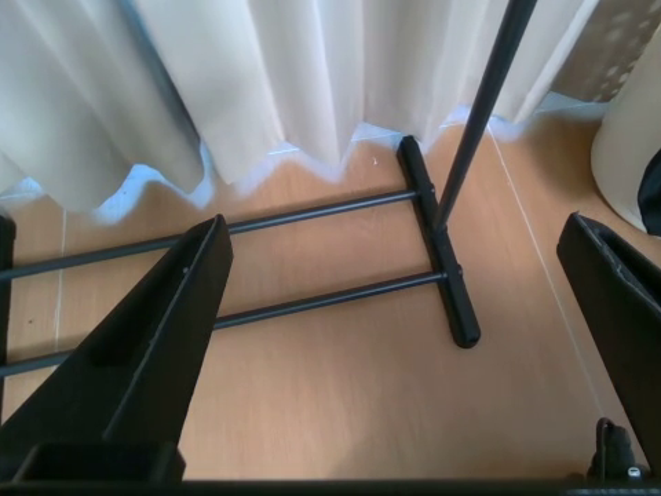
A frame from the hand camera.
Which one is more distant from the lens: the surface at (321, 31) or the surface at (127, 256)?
The surface at (127, 256)

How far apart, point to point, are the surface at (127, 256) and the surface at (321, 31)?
51.4 cm

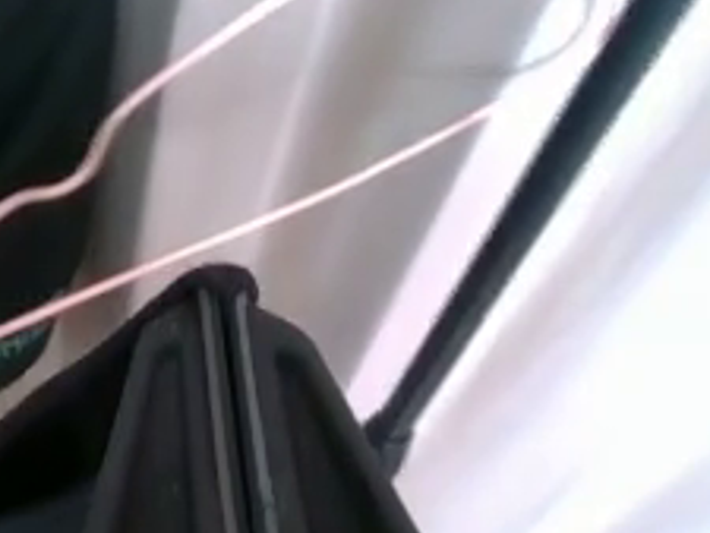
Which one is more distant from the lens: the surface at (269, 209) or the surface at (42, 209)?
The surface at (269, 209)

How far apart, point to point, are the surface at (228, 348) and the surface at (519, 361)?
81.6 cm

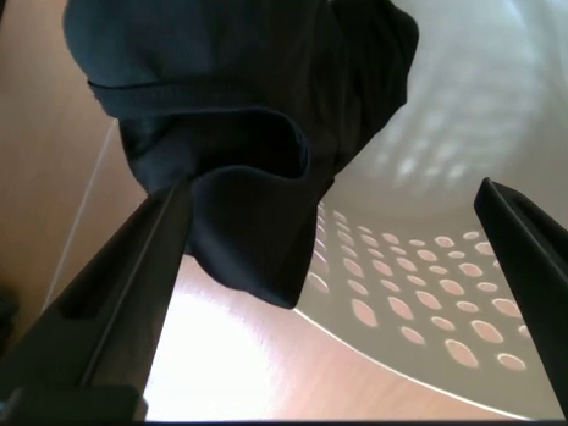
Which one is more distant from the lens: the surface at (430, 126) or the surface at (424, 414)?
The surface at (424, 414)

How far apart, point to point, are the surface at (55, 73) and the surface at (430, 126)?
45.9 cm

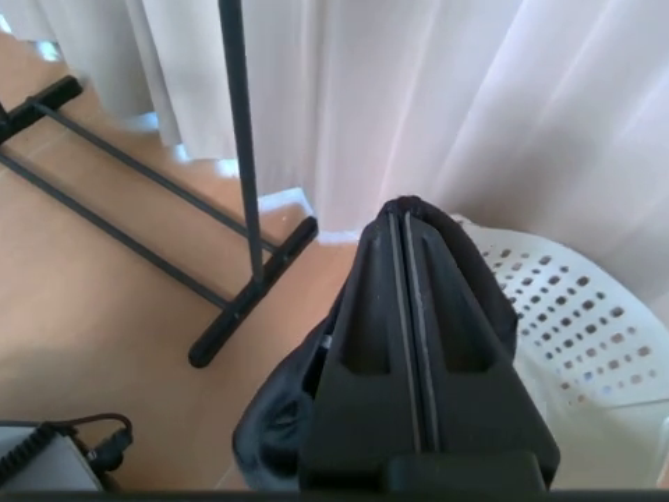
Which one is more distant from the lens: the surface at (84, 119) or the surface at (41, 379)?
The surface at (84, 119)

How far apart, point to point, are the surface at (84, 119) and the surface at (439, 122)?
95.5 cm

